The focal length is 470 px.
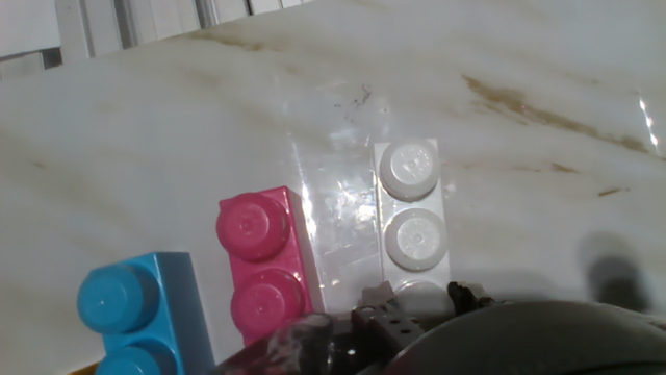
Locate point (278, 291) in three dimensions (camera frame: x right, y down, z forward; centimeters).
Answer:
(-2.3, 3.8, 17.9)

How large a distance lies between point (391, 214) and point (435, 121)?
2.48 inches

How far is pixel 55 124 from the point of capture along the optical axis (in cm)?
25.3

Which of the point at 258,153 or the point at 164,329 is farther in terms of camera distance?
the point at 258,153

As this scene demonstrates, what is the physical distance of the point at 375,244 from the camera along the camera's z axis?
0.776 ft

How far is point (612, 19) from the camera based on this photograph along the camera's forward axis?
0.246m

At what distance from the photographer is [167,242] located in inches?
9.51

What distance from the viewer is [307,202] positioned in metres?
0.241

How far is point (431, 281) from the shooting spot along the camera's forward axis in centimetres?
20.1

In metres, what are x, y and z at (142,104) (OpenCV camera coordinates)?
(-0.106, -0.046, 0.252)

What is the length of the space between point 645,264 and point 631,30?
11.9 cm

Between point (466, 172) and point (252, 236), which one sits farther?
point (466, 172)

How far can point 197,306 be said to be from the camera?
23.0 centimetres

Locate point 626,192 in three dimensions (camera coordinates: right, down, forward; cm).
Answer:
(14.2, 0.1, 23.4)

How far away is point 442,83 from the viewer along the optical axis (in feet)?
0.806

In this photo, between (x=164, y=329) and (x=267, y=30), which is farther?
(x=267, y=30)

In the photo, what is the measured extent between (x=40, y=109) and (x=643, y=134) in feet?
1.033

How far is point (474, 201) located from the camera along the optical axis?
237 mm

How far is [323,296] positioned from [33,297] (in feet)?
0.486

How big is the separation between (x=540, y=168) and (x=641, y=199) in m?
0.050

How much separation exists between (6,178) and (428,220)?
0.221 m
